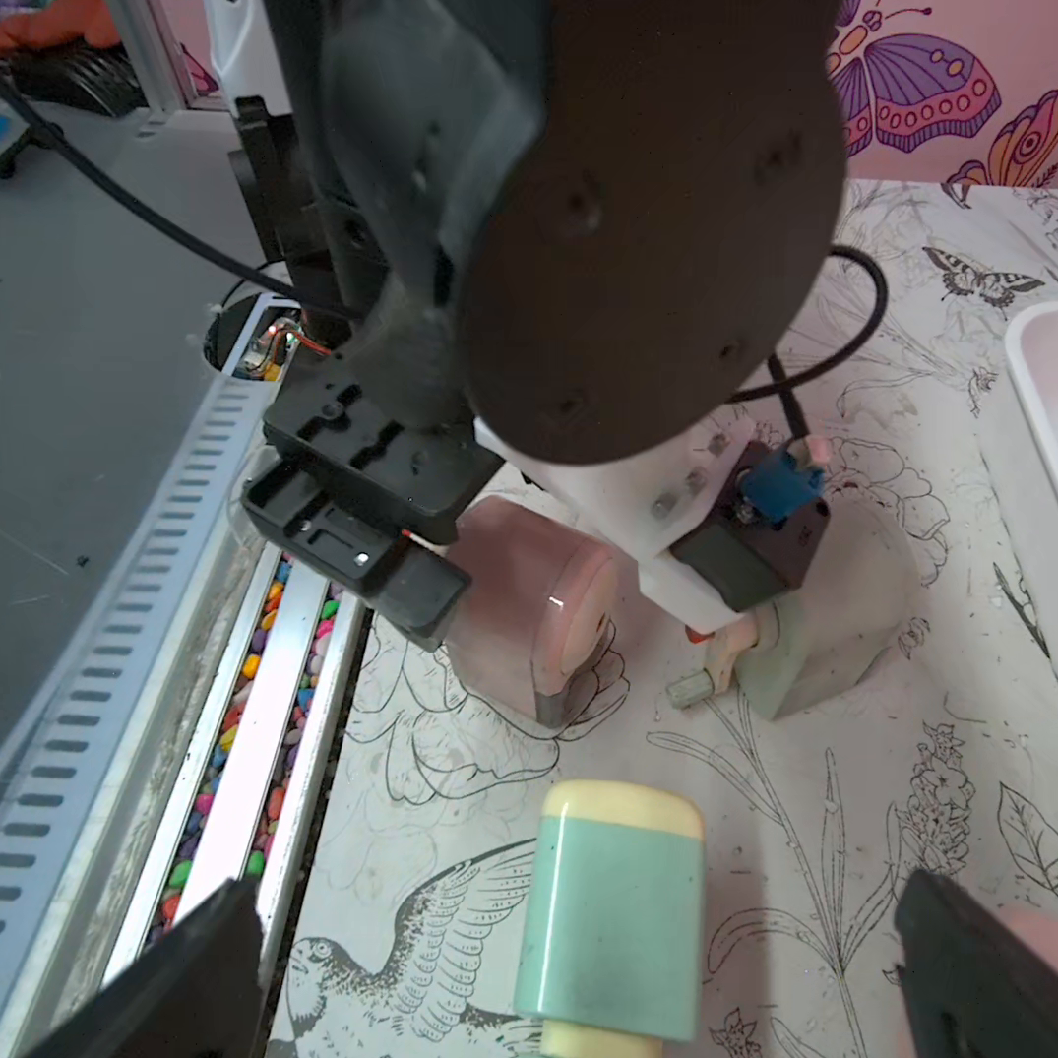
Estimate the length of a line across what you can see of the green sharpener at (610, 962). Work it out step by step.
Physical size ~ 5.2 cm
Edges: (520, 960), (703, 966)
Size in pixels = sqrt((703 - 520)**2 + (966 - 960)**2) = 183 px
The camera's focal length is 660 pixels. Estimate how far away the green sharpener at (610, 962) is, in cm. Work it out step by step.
Distance = focal length * physical size / size in pixels = 660 * 5.2 / 183 = 18.8 cm
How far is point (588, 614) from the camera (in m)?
0.25
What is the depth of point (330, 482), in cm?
19.2
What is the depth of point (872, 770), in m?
0.30
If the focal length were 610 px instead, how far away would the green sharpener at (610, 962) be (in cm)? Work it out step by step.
Distance = focal length * physical size / size in pixels = 610 * 5.2 / 183 = 17.3 cm
